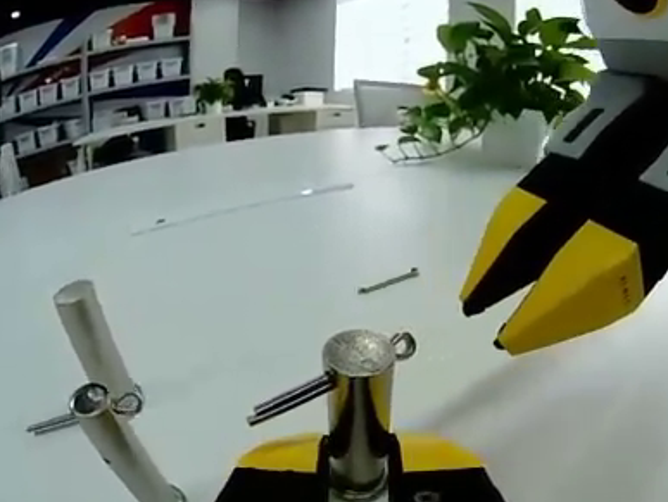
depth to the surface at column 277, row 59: 533.5 centimeters
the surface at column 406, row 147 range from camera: 80.8 centimeters
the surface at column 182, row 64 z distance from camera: 444.2 centimeters
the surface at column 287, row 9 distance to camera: 496.4 centimeters
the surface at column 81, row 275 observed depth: 27.1 centimeters
